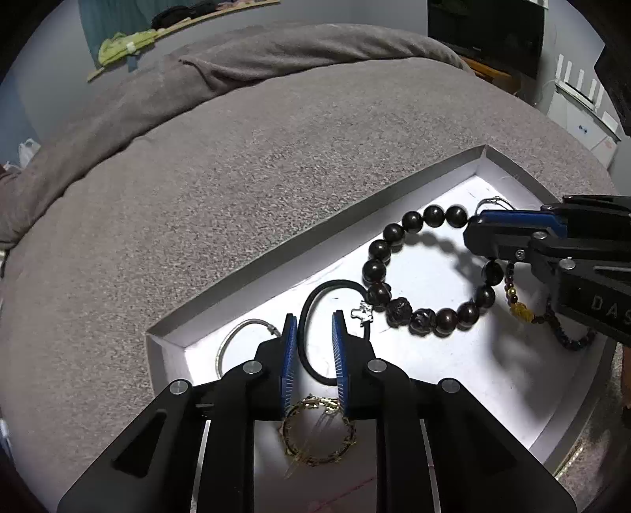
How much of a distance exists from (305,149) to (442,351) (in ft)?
0.720

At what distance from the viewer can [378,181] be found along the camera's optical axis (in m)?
0.196

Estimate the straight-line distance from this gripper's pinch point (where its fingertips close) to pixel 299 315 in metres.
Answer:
0.014

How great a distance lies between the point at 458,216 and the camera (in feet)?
0.413

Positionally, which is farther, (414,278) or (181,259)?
(181,259)

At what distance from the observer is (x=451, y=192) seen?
0.173 meters

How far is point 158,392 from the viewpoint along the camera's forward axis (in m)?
0.092

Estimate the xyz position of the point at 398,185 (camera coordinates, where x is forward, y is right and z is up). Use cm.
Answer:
(14.3, 5.3, 4.8)

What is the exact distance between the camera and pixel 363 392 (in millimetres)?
69

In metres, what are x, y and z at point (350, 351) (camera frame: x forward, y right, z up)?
(0.089, 0.013, -0.035)

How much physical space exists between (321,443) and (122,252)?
25.2cm

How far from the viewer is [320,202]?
0.188m

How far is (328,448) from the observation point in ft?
0.319

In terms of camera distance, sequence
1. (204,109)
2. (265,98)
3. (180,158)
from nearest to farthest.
(180,158)
(265,98)
(204,109)

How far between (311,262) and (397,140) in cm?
17.9

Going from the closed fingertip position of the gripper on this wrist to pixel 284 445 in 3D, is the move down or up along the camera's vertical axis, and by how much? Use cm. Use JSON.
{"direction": "down", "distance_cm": 6.1}

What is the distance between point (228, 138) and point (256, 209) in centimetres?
15.9

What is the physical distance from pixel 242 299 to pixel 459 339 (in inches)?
5.07

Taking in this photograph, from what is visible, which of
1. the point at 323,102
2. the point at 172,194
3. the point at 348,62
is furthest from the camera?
the point at 348,62

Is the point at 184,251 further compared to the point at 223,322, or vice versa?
the point at 184,251

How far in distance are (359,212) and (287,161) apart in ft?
0.404

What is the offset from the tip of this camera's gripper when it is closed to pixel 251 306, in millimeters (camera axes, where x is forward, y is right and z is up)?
(11, -38, 8)

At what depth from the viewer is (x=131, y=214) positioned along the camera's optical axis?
0.230m

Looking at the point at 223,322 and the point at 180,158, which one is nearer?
the point at 223,322

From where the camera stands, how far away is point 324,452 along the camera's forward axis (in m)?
0.096

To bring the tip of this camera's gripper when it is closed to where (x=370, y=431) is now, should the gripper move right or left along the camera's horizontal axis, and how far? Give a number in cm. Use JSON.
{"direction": "right", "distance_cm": 2.8}

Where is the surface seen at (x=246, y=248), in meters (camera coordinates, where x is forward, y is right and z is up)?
(0.174, -0.051, 0.009)
